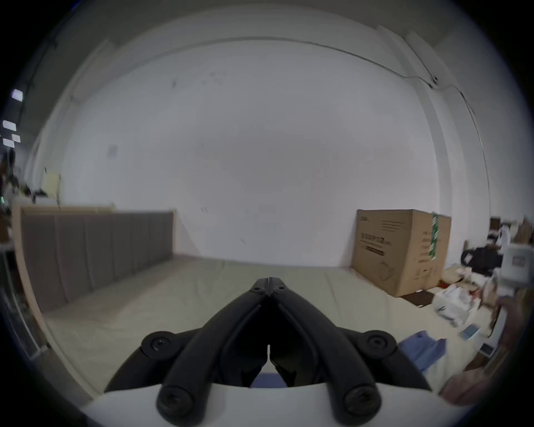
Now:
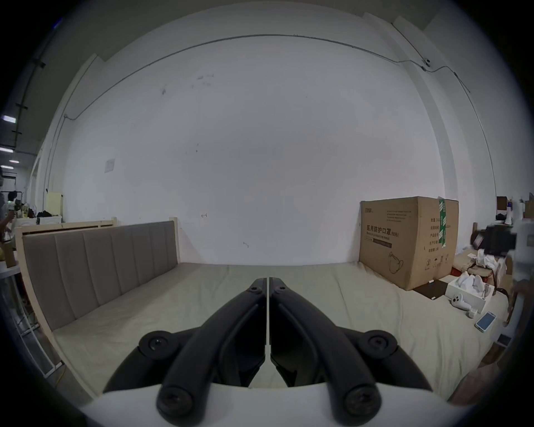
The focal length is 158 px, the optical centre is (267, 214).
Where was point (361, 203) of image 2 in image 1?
[358, 211]
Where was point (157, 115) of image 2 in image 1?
[165, 104]
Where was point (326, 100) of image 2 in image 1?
[333, 109]
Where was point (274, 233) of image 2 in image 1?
[271, 233]
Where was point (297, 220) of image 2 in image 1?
[295, 222]
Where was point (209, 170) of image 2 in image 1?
[213, 165]
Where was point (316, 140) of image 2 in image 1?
[320, 147]
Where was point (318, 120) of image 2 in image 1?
[324, 127]
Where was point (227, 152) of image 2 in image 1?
[233, 149]
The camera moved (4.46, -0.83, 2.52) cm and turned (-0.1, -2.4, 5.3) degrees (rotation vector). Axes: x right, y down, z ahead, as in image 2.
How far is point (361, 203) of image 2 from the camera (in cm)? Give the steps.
Match in image 1: (358, 211)
Lens distortion: too large to triangulate
Depth ≈ 114.2 cm
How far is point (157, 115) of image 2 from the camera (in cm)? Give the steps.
Match in image 1: (165, 104)
Lens distortion: too large to triangulate
Depth ≈ 118.2 cm
